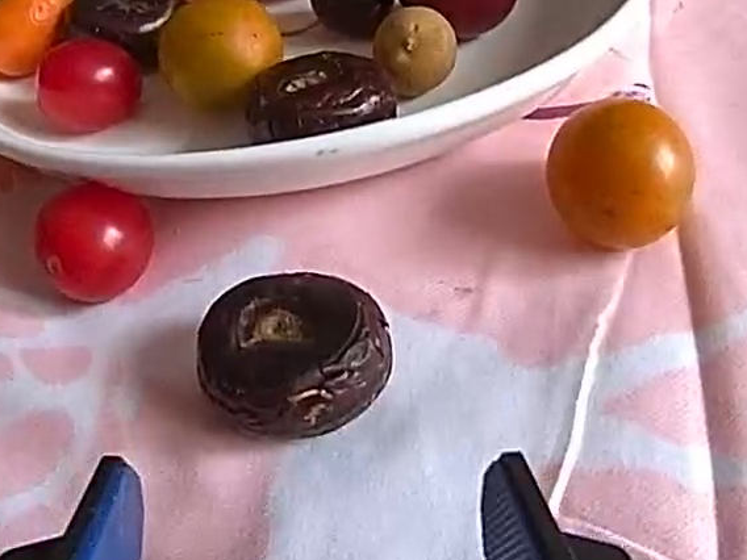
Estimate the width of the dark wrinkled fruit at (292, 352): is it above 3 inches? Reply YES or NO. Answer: NO
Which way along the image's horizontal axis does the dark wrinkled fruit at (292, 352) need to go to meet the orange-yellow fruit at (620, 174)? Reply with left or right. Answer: right
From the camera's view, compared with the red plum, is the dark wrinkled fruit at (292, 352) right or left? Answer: right
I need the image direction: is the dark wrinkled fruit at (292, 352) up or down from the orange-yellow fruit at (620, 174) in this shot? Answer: down
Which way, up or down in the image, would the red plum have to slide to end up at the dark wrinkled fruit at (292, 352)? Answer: down
